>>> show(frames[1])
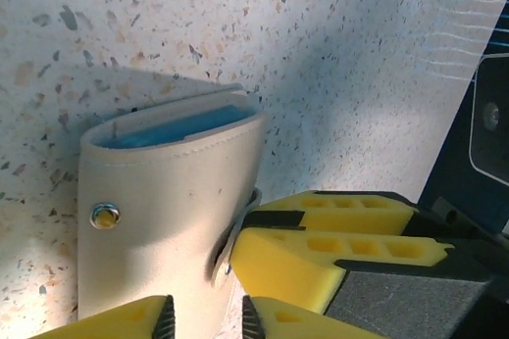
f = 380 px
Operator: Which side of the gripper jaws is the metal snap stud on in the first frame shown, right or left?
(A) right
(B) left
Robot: B
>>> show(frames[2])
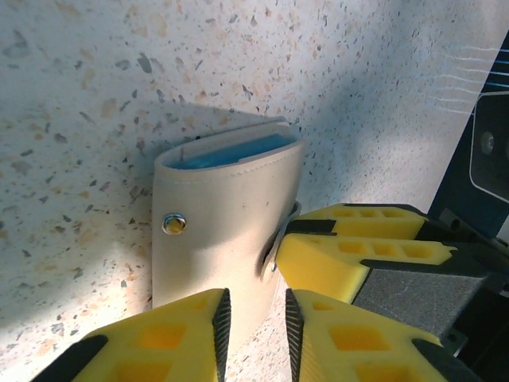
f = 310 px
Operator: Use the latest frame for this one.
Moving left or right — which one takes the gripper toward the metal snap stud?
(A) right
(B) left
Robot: B
